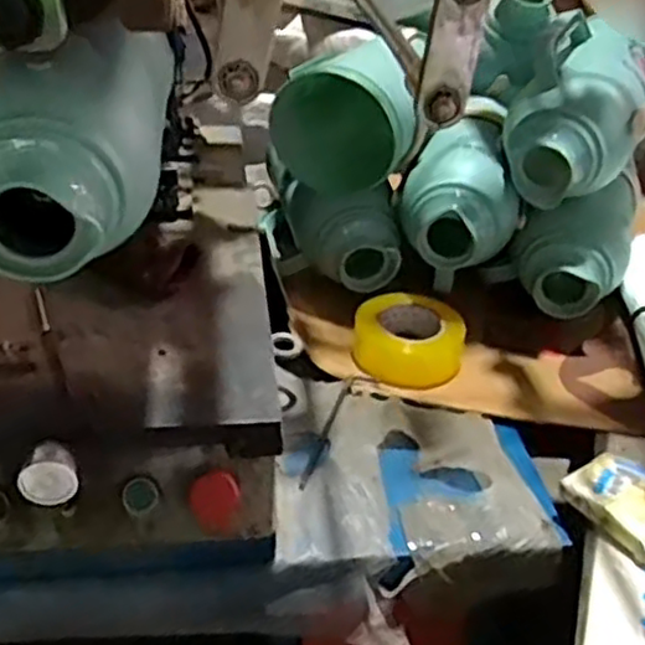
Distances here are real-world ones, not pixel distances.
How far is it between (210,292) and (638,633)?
1.573 ft

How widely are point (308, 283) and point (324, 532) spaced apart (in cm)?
49.4

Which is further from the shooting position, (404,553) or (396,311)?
(396,311)

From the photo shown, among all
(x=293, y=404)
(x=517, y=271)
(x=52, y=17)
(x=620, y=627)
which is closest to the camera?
(x=52, y=17)

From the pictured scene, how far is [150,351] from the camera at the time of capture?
0.717m

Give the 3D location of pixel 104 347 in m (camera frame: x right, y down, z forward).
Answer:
(-0.192, 0.022, 0.716)

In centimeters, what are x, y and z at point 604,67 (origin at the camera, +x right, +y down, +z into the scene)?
(36.0, -32.5, 101.8)

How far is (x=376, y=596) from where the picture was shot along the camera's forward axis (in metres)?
0.756

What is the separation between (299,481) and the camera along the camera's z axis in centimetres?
81.5

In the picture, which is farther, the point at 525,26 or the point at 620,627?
the point at 525,26

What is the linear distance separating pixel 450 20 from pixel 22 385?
45.0 centimetres

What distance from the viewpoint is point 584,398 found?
0.942 metres

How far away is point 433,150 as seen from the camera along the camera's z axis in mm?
1016

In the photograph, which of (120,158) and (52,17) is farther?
(120,158)

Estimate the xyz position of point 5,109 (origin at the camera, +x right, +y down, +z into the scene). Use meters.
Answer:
(-0.211, -0.142, 0.530)

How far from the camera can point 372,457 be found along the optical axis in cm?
84.8

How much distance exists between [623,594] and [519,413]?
0.764 ft

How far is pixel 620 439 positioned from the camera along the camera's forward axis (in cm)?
87.5

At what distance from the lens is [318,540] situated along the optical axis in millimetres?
760

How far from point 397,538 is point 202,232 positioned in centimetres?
38.5

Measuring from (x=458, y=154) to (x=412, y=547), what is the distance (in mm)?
495

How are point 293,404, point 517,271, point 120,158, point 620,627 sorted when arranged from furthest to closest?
point 517,271 → point 293,404 → point 620,627 → point 120,158

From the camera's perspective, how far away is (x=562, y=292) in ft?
3.252
